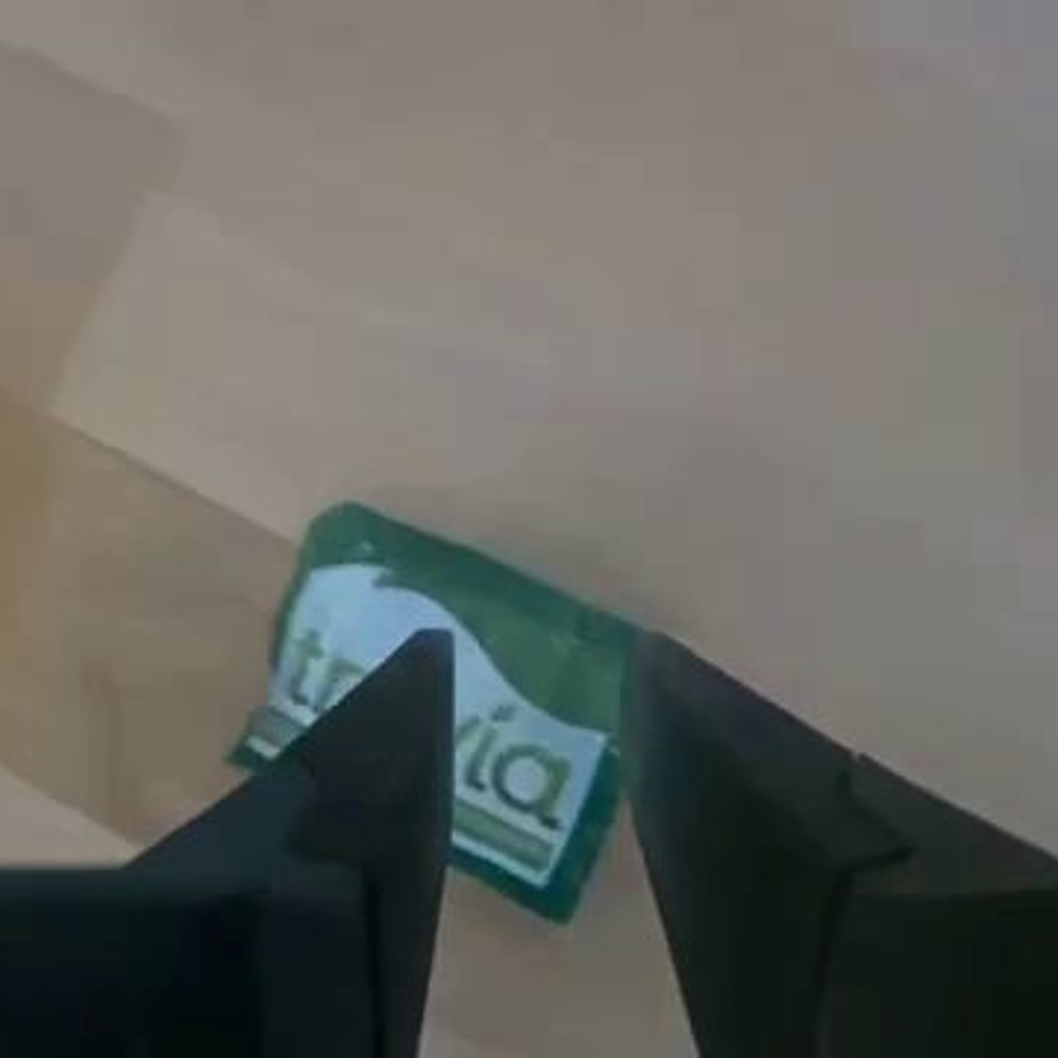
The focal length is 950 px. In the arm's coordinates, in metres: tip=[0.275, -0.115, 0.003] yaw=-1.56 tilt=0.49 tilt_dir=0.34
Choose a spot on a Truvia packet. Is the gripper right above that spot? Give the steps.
Truvia packet: pixel (386, 583)
Spot straight below the gripper: (549, 684)
Gap right in the image ≈ -0.021 m
Gap up in the image ≈ 0.012 m
Image right, in the arm's axes = (cos(yaw), sin(yaw)) = (cos(-1.56), sin(-1.56)) = (0.011, -1.000)
Image up, in the arm's axes = (-sin(yaw), cos(yaw)) = (1.000, 0.011)
Move = gap right × image right + gap up × image up = -0.021 × (0.011, -1.000) + 0.012 × (1.000, 0.011) = (0.012, 0.021) m
Target = tip + move = (0.275, -0.115) + (0.012, 0.021) = (0.287, -0.094) m
Length of the move = √(0.012² + 0.021²) = 0.024 m
Lined up (within 0.02 m)? 0.024 ≥ 0.02, so no
